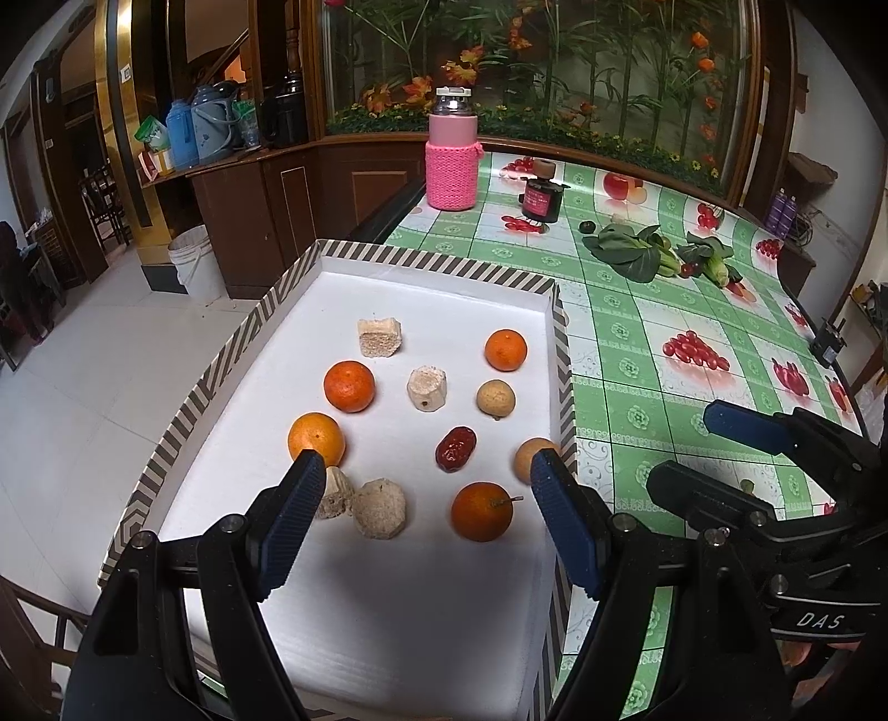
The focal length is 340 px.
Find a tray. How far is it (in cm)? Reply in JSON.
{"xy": [427, 622], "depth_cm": 13.3}
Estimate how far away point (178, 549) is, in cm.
6.1
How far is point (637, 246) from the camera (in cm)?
36.5
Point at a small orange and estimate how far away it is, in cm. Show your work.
Pixel: (349, 386)
Edges: (349, 360), (349, 412)
Size in the image = 412 - 360 = 52 px
Real size ~ 3.2 cm
Distance from the camera = focal length * real size / size in the image = 340 * 3.2 / 52 = 20.9 cm
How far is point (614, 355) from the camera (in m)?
0.268
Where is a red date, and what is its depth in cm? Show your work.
Pixel: (451, 454)
Edges: (440, 467), (471, 430)
Size in the image = sqrt((471 - 440)**2 + (467 - 430)**2) = 48 px
Real size ~ 2.8 cm
Distance from the camera = focal length * real size / size in the image = 340 * 2.8 / 48 = 19.8 cm
